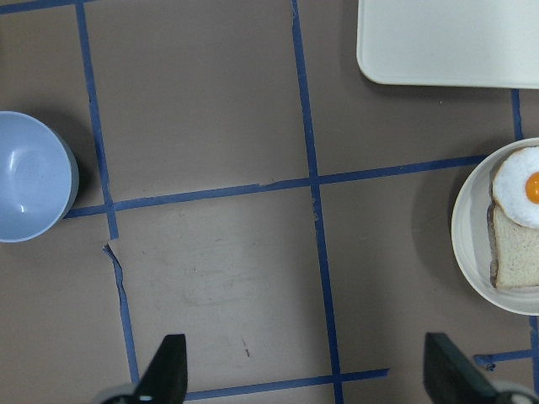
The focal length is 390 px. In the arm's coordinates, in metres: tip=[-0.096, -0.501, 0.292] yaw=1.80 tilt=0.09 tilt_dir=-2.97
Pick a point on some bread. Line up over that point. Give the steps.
Bread: pixel (514, 241)
Going straight down, the gripper lands at: (283, 247)
Error right in the picture ≈ 0.258 m
Error up in the picture ≈ 0.004 m
Picture right, in the arm's axes = (cos(yaw), sin(yaw)) = (cos(1.80), sin(1.80)) = (-0.227, 0.974)
Picture up, in the arm's axes = (-sin(yaw), cos(yaw)) = (-0.974, -0.227)
Move = error right × picture right + error up × picture up = 0.258 × (-0.227, 0.974) + 0.004 × (-0.974, -0.227) = (-0.062, 0.250) m
New position = tip + move = (-0.096, -0.501) + (-0.062, 0.250) = (-0.158, -0.251) m
Length of the move = √((-0.062)² + 0.250²) = 0.258 m
Lined up already (within 0.02 m)? 0.258 ≥ 0.02, so no
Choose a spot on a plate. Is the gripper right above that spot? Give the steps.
Plate: pixel (468, 220)
Going straight down, the gripper lands at: (283, 247)
Error right in the picture ≈ 0.212 m
Error up in the picture ≈ 0.028 m
Picture right, in the arm's axes = (cos(yaw), sin(yaw)) = (cos(1.80), sin(1.80)) = (-0.227, 0.974)
Picture up, in the arm's axes = (-sin(yaw), cos(yaw)) = (-0.974, -0.227)
Move = error right × picture right + error up × picture up = 0.212 × (-0.227, 0.974) + 0.028 × (-0.974, -0.227) = (-0.075, 0.200) m
New position = tip + move = (-0.096, -0.501) + (-0.075, 0.200) = (-0.171, -0.301) m
Length of the move = √((-0.075)² + 0.200²) = 0.214 m
Lined up (within 0.02 m)? 0.214 ≥ 0.02, so no
